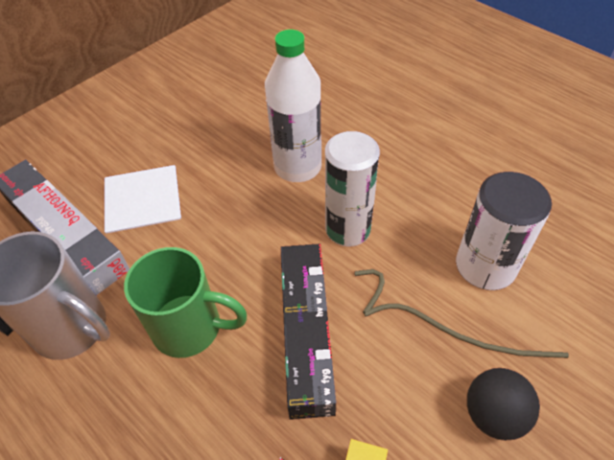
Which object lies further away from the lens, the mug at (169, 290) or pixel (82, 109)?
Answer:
pixel (82, 109)
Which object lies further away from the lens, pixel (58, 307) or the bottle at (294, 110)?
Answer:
bottle at (294, 110)
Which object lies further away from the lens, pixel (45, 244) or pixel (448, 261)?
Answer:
pixel (448, 261)
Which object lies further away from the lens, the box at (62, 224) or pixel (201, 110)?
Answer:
pixel (201, 110)
